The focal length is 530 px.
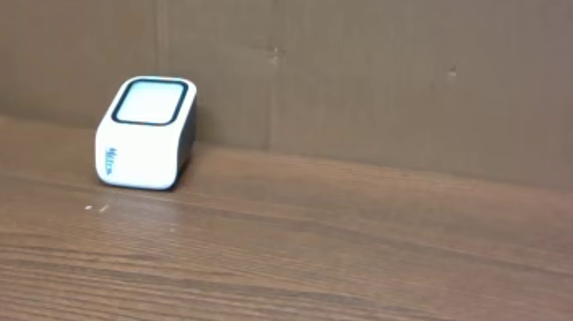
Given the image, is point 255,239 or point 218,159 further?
point 218,159

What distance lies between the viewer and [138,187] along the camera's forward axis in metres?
0.540

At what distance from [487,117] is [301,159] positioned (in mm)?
206

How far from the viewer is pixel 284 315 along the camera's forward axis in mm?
382

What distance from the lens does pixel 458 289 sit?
427 mm

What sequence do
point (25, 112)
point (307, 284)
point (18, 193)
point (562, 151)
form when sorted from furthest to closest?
point (25, 112)
point (562, 151)
point (18, 193)
point (307, 284)

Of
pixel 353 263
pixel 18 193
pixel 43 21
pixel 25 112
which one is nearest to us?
pixel 353 263

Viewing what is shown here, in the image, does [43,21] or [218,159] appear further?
[43,21]

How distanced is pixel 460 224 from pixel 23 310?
0.391m

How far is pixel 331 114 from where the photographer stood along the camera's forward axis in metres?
0.627

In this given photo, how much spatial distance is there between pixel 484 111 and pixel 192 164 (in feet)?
1.060

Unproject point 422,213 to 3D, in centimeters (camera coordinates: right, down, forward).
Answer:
(13.1, 5.2, 53.7)

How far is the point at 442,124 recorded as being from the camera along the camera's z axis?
1.981 ft

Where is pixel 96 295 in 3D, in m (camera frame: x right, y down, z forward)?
(-0.144, 0.103, 0.382)

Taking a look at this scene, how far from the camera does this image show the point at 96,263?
1.371 ft

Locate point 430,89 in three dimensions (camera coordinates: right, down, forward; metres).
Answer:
(0.153, -0.076, 0.592)

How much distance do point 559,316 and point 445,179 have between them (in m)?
0.226

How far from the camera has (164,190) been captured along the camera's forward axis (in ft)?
1.784

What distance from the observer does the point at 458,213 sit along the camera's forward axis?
0.542 meters

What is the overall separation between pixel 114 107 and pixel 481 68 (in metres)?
0.388

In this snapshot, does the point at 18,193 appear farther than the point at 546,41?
No

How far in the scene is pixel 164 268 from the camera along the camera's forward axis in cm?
42.1

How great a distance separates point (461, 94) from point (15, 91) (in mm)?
592
